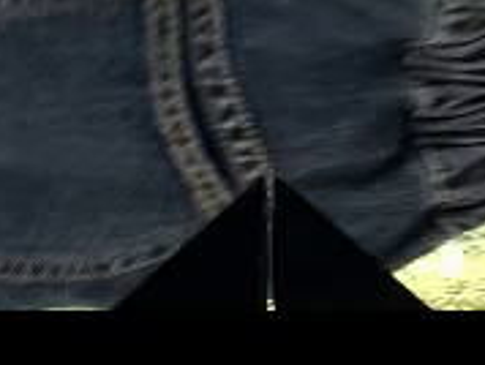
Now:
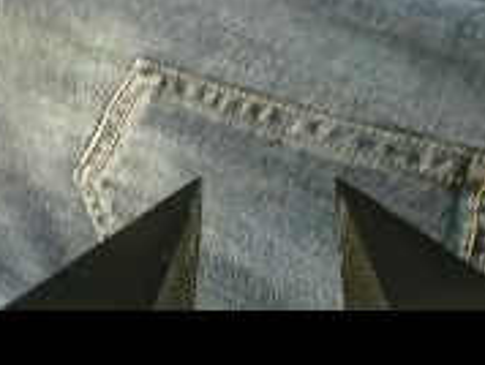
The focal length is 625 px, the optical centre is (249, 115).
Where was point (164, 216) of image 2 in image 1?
on the gripper
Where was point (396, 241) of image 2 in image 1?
on the gripper
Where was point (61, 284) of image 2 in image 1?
on the gripper
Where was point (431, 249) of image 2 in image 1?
on the gripper
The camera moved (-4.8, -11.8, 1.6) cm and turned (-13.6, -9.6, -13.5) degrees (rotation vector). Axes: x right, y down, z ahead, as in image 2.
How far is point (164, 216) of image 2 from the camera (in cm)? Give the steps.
Same point in image 1: it moves with the camera, so can't triangulate
Depth by eye ≈ 13.8 cm
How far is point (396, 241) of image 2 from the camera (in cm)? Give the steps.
Same point in image 1: it moves with the camera, so can't triangulate
Depth by eye ≈ 12.6 cm
